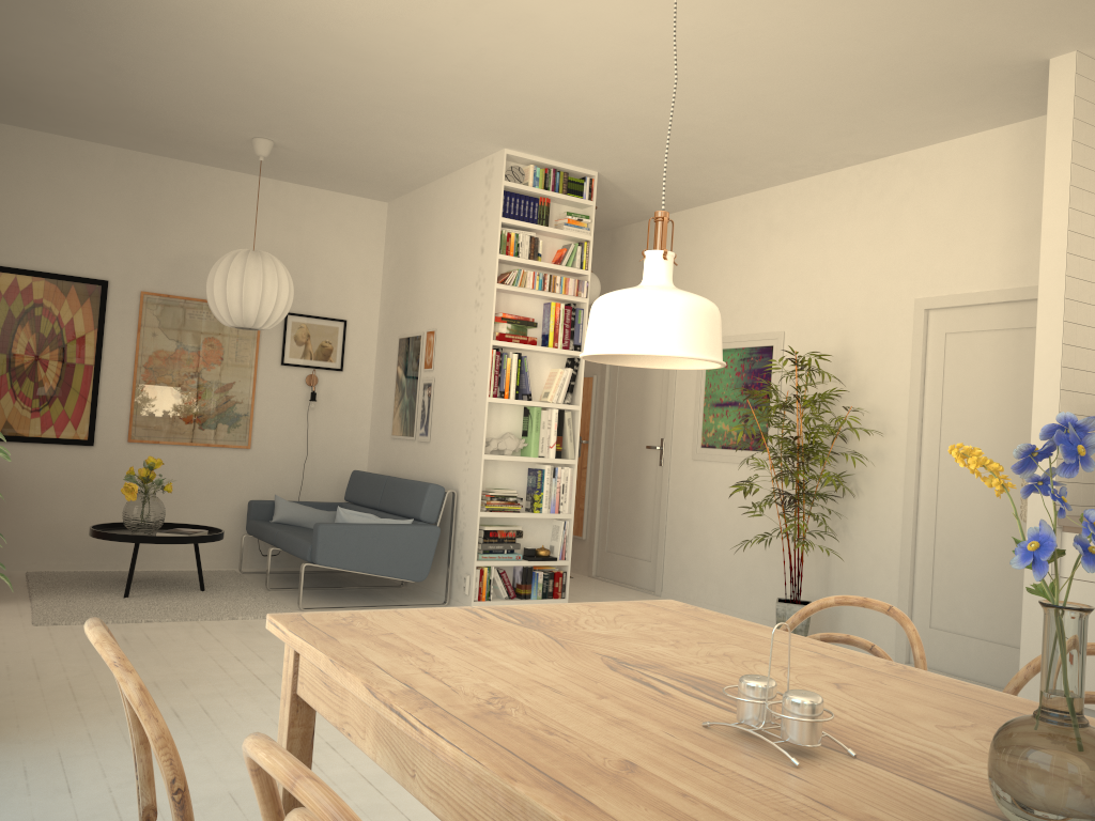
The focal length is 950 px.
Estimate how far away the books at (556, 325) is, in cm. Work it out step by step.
Endpoints: (559, 302), (555, 348)
Actual size ~ 30.1 cm
Size in pixels = sqrt((559 - 555)**2 + (348 - 302)**2) = 46 px
Distance from the camera = focal length * actual size / size in pixels = 950 * 30.1 / 46 = 621.6 cm
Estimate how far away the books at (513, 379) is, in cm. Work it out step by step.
Endpoints: (514, 353), (512, 399)
Actual size ~ 29.5 cm
Size in pixels = sqrt((514 - 512)**2 + (399 - 353)**2) = 46 px
Distance from the camera = focal length * actual size / size in pixels = 950 * 29.5 / 46 = 609.2 cm
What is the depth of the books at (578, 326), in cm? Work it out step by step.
Endpoints: (580, 306), (577, 351)
Actual size ~ 29.7 cm
Size in pixels = sqrt((580 - 577)**2 + (351 - 306)**2) = 45 px
Distance from the camera = focal length * actual size / size in pixels = 950 * 29.7 / 45 = 627.0 cm
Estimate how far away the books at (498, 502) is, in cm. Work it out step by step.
Endpoints: (482, 502), (519, 502)
Actual size ~ 23.4 cm
Size in pixels = 519 - 482 = 37 px
Distance from the camera = focal length * actual size / size in pixels = 950 * 23.4 / 37 = 600.8 cm
